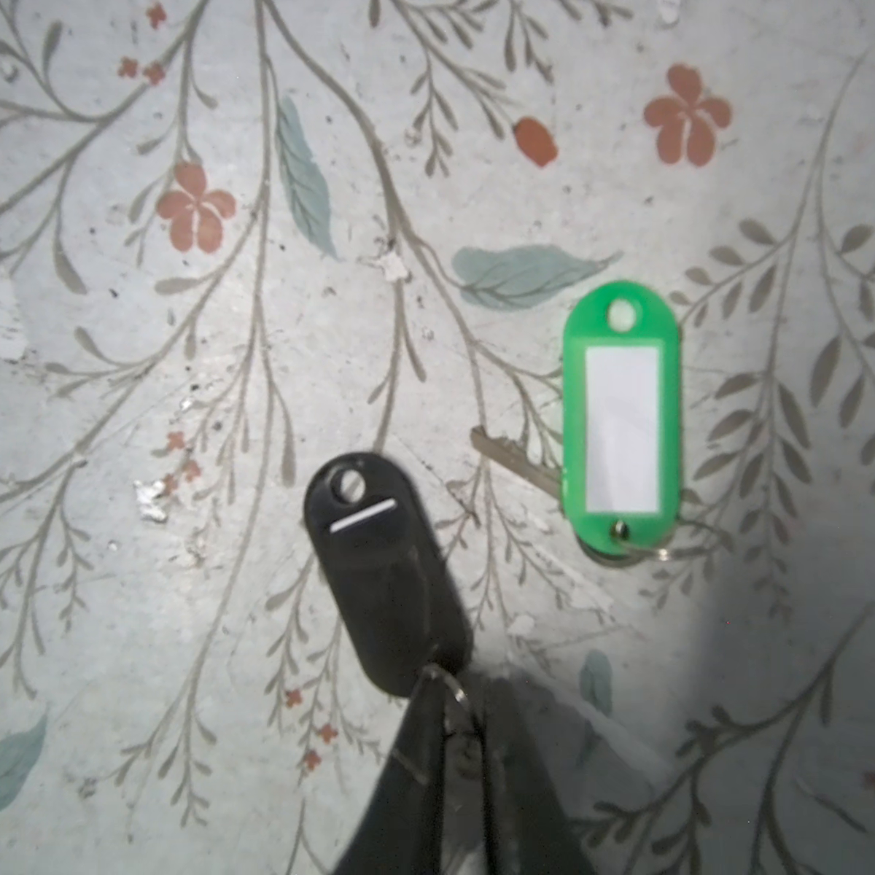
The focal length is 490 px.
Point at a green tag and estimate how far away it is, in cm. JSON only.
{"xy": [620, 484], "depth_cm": 9.4}
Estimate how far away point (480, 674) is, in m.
0.102
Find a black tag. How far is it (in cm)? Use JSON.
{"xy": [362, 512], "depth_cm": 9.7}
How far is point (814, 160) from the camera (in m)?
0.094
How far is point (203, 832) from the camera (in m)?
0.105
